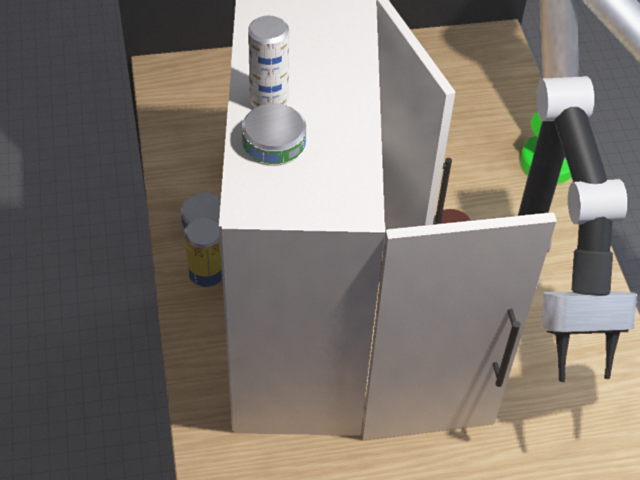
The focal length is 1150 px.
- Estimate depth: the can at column 203, row 252. Use a full sentence.
- The photo places the can at column 203, row 252 at a depth of 1.95m.
- Estimate depth: the point at column 220, row 385. Use a full sentence.
- The photo places the point at column 220, row 385 at a depth of 1.92m.
- Estimate depth: the point at column 206, row 250. Use a full sentence.
- The photo places the point at column 206, row 250 at a depth of 1.95m.
- Estimate depth: the point at column 300, row 327. Use a full sentence.
- The photo places the point at column 300, row 327 at a depth of 1.62m.
